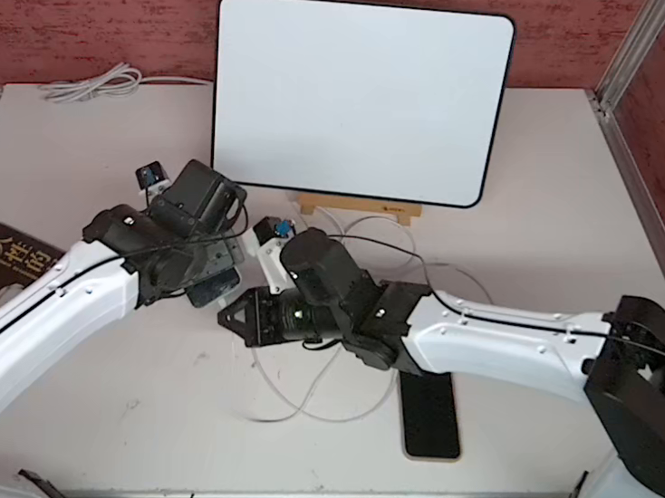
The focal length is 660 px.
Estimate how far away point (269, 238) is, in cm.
77.0
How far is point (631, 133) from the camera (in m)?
1.22
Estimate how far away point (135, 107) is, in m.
1.23
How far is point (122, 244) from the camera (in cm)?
56.6
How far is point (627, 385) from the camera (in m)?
0.45
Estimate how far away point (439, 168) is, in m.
0.97
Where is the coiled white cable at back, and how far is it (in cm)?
(59, 91), 119.3 cm
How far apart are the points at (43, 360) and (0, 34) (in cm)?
84.3
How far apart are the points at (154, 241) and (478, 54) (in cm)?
57.0
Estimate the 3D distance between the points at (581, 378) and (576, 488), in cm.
28.1
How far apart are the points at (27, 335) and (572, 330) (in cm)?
41.3
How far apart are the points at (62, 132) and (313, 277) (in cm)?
68.5
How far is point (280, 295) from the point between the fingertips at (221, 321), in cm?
11.1
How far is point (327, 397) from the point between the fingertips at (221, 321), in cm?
18.7
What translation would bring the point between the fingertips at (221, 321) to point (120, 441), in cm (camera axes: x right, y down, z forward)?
-13.0, 15.6, 1.3
